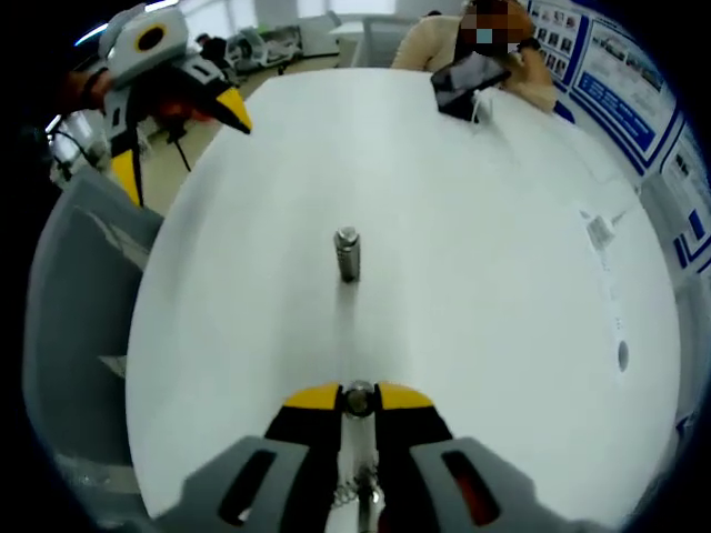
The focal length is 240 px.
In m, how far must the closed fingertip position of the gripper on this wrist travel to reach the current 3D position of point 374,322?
0.05

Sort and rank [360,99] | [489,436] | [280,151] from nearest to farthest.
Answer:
[489,436] → [280,151] → [360,99]

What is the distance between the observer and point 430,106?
31.3 cm

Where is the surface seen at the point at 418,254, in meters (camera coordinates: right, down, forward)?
(0.049, -0.017, 0.190)

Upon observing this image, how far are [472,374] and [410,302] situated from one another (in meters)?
0.07

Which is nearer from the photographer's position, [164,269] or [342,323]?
[342,323]

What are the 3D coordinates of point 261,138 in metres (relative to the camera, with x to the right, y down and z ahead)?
(-0.141, -0.198, 0.274)

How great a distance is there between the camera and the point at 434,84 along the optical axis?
353 mm

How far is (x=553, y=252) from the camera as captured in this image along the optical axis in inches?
7.52

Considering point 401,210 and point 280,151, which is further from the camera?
point 280,151

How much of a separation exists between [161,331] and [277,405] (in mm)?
139

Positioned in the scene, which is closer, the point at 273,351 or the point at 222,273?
the point at 273,351

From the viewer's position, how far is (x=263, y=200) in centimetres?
21.9

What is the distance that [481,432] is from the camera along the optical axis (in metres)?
0.13

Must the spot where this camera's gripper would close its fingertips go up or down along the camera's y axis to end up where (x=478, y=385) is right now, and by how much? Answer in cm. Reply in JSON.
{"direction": "down", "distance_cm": 2.1}

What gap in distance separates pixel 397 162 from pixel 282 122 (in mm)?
201

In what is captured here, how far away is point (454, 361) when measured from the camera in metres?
0.15

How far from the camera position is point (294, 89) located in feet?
1.18

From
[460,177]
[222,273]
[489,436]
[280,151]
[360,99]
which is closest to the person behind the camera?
[489,436]

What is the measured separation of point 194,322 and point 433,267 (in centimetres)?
21.2

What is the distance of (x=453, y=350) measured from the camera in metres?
0.16

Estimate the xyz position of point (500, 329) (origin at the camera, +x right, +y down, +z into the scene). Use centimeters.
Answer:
(11.5, 4.4, 16.1)

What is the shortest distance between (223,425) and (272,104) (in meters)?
0.48

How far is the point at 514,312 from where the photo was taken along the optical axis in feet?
0.55

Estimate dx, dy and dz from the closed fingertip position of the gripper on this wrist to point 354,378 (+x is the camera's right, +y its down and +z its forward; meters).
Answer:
(-0.007, 0.009, 0.025)

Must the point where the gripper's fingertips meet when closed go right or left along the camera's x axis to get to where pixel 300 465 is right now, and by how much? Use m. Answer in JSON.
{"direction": "left", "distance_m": 0.020}

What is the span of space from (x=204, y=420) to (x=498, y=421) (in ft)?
0.76
